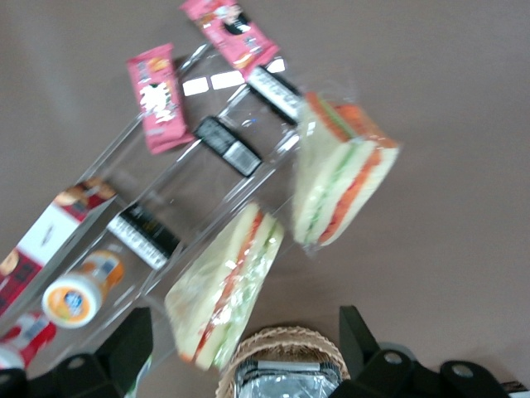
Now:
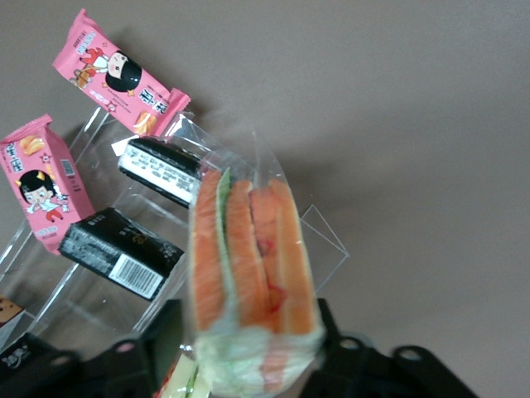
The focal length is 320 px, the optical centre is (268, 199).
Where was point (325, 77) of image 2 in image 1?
[371, 51]
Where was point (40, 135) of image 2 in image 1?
[165, 57]
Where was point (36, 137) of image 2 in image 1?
[163, 58]
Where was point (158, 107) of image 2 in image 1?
[255, 51]
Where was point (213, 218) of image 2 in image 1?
[325, 110]
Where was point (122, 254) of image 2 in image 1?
[235, 142]
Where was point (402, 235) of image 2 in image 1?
[407, 180]
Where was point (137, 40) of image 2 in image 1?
out of view
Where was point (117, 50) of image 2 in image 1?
[236, 3]
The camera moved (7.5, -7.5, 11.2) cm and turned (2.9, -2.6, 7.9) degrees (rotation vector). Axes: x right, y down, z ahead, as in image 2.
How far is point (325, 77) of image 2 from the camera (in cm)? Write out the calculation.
In image 1: (371, 51)
Lens distortion: small
Without the rotation = (371, 51) rotated by (-2.9, 2.6, -7.9) degrees = (364, 55)
Disparity in x = 364 - 325 = 39 px
Pixels from centre = 364 - 268 = 96 px
Depth = (focal length * move right - pixels from centre * move ahead) / disparity = (320 * 7.5 - 96 * 11.2) / 39 = (2400 - 1075.2) / 39 = 1324.8 / 39 = 34.0 cm
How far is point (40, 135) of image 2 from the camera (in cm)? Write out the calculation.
In image 1: (165, 57)
Lens distortion: small
Without the rotation = (165, 57) rotated by (-2.9, 2.6, -7.9) degrees = (166, 92)
Disparity in x = 166 - 40 = 126 px
Pixels from centre = 166 - 268 = -102 px
Depth = (focal length * move right - pixels from centre * move ahead) / disparity = (320 * 7.5 - (-102) * 11.2) / 126 = (2400 - (-1142.4)) / 126 = 3542.4 / 126 = 28.1 cm
